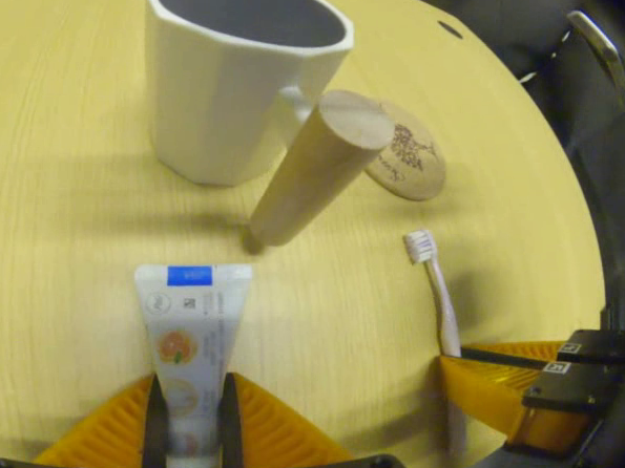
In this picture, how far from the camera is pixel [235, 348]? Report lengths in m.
Looks like 0.155m.
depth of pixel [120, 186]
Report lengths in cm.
Looks like 15.2cm.
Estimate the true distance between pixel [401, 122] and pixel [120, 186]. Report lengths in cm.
Estimated: 22.3cm.
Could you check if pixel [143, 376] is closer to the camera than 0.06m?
Nope.
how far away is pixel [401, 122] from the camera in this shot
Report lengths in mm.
Close to 263mm.
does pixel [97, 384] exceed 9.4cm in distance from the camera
Yep.
